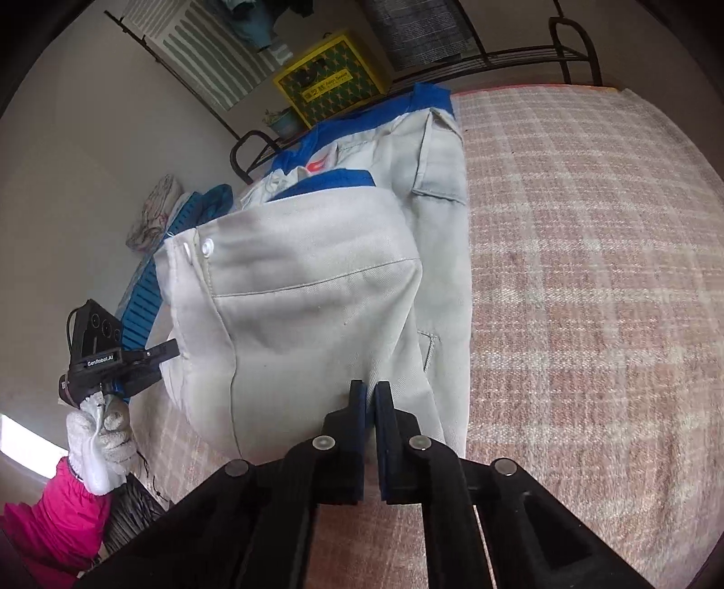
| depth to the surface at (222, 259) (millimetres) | 138 |
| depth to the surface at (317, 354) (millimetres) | 144 |
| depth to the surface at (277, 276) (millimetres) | 138 |
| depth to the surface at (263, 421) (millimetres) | 147 |
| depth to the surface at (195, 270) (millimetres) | 139 |
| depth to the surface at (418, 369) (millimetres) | 132 |
